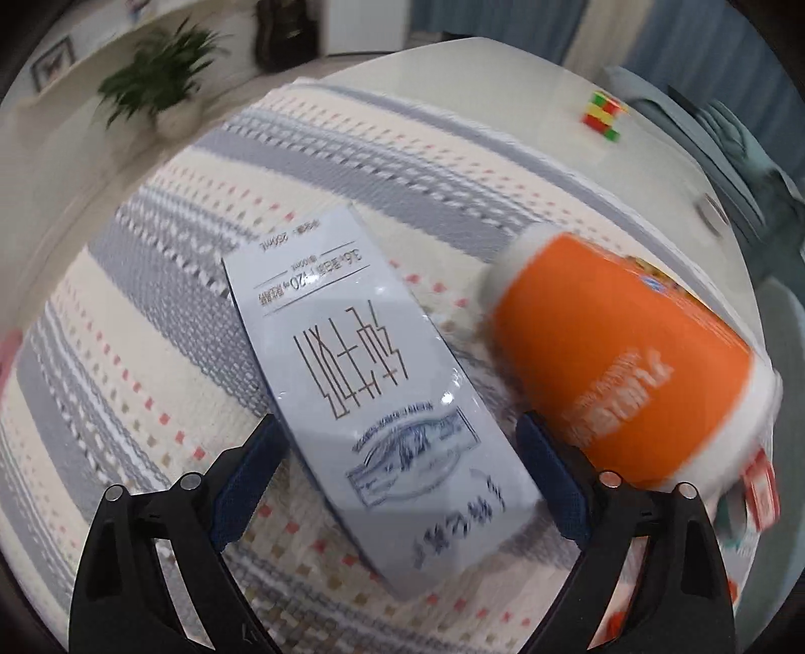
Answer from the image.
> To pick up the pale carton near (372,382), how wide is it across? Round it.
Around 5 cm.
> what depth is the pale carton near (372,382) at
Round it.
Around 9 cm.
